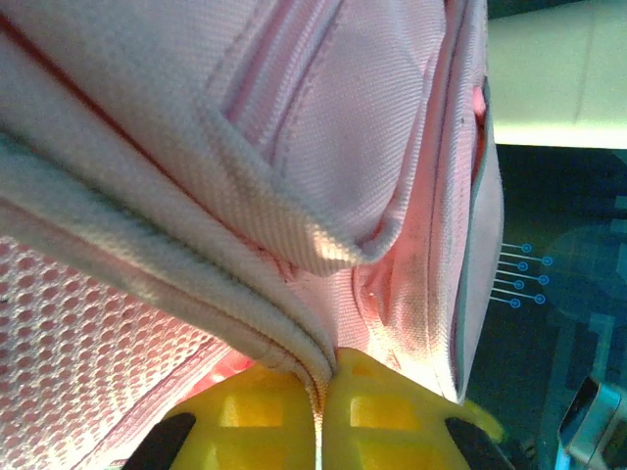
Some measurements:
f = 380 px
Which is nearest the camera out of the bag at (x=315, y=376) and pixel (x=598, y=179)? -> That's the bag at (x=315, y=376).
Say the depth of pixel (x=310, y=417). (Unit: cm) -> It's about 6.3 cm away.
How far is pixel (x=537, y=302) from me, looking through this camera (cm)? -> Somewhere near 72.1 cm.
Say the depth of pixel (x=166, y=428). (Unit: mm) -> Pixel (x=166, y=428) sits about 60 mm away.
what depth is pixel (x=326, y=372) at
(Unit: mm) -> Around 76 mm.
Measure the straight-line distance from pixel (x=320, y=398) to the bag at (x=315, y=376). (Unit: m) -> Best guess: 0.005 m.
